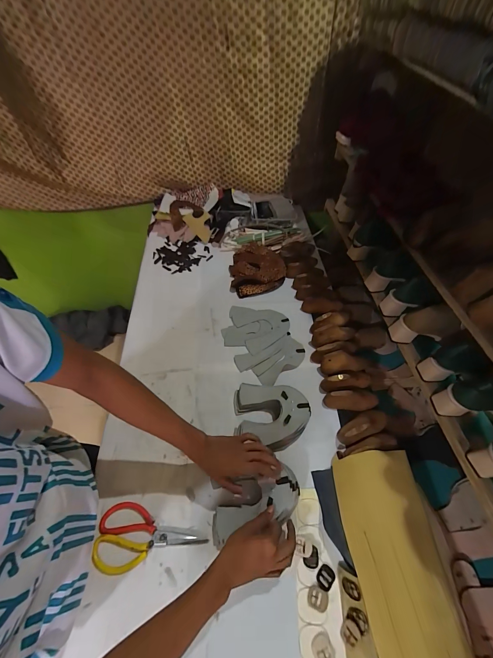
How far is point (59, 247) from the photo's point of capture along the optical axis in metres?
1.637

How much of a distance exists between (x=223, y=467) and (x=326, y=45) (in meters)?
1.237

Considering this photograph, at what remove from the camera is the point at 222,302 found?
90.2 centimetres

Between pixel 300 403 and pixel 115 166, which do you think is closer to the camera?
pixel 300 403

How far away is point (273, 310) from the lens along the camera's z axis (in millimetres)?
876

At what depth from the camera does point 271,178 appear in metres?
1.199

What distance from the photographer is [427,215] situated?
0.573 meters

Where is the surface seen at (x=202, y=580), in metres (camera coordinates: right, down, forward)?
(-0.065, 0.370, 0.386)

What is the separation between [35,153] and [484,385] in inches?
63.45

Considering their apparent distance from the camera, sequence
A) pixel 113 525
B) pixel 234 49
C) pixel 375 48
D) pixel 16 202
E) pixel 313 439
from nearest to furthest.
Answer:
pixel 113 525 < pixel 313 439 < pixel 375 48 < pixel 234 49 < pixel 16 202

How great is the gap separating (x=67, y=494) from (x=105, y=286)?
1.629 m

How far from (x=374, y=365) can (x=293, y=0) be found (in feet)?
3.611

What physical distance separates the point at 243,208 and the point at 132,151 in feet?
1.644

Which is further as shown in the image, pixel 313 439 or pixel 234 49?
pixel 234 49

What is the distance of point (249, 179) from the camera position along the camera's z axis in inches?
46.77

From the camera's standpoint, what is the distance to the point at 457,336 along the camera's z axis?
65.5 cm

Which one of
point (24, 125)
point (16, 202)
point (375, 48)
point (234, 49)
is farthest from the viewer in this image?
point (16, 202)

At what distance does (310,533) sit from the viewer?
522 mm

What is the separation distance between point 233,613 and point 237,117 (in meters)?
1.439

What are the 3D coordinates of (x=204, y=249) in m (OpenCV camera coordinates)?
(-0.171, -0.326, 1.072)

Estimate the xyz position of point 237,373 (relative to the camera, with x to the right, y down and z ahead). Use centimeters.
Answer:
(-2.6, 12.5, 73.4)

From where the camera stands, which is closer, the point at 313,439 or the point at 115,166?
the point at 313,439

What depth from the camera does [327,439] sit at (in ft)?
2.104
